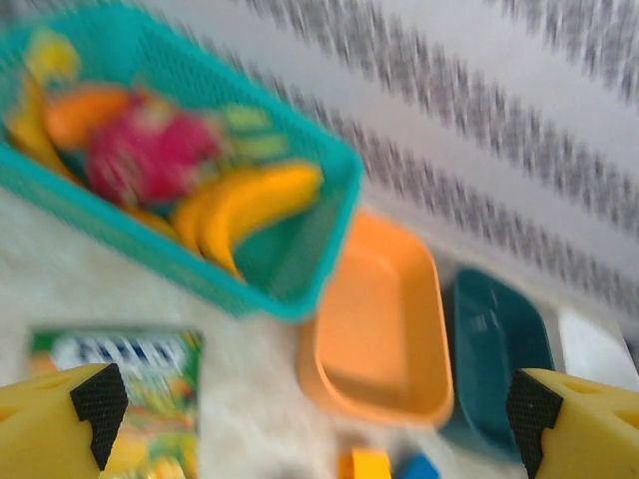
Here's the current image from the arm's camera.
Query: how far away is the surface at [426, 450] from the teal fruit basket at pixel [300, 284]
Reply in plain English.
Result: That's roughly 24.5 centimetres.
Query: Give me the depth of the teal fruit basket at pixel [300, 284]. Reply in plain English.
Result: It's about 36.7 centimetres away.
Query: Does the camera see the surface at [426, 450] from a shorter distance than the surface at [462, 254]? Write 1 for yes and 0 for no.
Result: 1
Query: Which one is deeper in the image, the surface at [52, 255] or the surface at [433, 379]? Reply in plain English.
Result: The farther one is the surface at [433, 379].
